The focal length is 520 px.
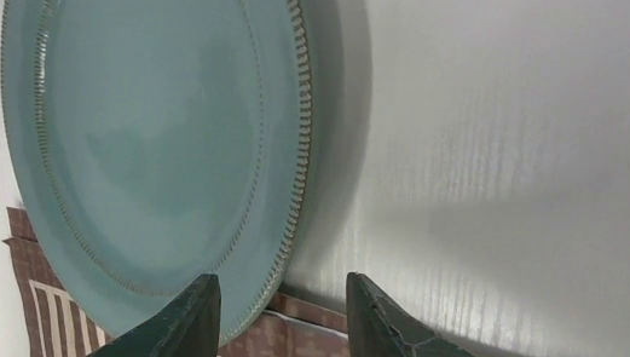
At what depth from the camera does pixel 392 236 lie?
0.569 ft

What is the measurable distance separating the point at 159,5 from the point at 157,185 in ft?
0.255

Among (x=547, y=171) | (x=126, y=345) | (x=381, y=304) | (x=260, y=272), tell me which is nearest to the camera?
(x=126, y=345)

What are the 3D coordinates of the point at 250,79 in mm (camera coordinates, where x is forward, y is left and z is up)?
(196, 24, 36)

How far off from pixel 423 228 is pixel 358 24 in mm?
68

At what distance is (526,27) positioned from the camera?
5.68 inches

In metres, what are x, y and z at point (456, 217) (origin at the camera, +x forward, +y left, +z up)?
(0.160, -0.042, -0.012)

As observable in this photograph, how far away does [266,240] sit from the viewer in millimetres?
186

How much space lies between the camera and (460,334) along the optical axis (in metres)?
0.162

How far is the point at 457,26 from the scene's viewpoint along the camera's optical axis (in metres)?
0.155

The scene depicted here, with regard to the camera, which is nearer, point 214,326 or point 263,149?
point 214,326

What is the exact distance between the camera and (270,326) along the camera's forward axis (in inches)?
8.12

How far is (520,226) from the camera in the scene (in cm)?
14.9

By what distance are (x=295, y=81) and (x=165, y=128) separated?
86 mm

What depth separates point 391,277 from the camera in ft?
0.575

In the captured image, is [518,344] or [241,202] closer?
[518,344]

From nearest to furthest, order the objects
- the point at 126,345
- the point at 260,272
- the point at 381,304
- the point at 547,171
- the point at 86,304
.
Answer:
1. the point at 126,345
2. the point at 381,304
3. the point at 547,171
4. the point at 260,272
5. the point at 86,304

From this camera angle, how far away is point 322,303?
0.194 metres

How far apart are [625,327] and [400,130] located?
0.270 ft

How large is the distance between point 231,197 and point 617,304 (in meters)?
0.134

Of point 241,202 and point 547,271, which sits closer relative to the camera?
point 547,271

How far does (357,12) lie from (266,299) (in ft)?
0.336

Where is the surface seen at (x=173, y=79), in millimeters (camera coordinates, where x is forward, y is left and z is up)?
(223, 60, 42)
